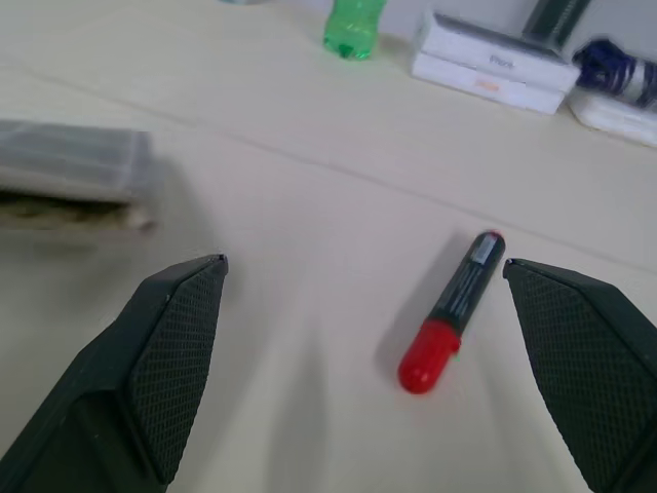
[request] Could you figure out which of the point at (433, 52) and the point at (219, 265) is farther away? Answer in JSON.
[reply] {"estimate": "point at (433, 52)"}
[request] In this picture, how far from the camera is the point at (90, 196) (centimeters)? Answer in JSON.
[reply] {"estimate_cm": 14.2}
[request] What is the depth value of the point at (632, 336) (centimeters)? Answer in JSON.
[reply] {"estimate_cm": 6.3}
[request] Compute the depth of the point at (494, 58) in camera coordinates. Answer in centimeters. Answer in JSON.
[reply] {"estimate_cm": 43.2}
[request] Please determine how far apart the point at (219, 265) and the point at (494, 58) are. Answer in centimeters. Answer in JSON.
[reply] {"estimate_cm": 44.6}
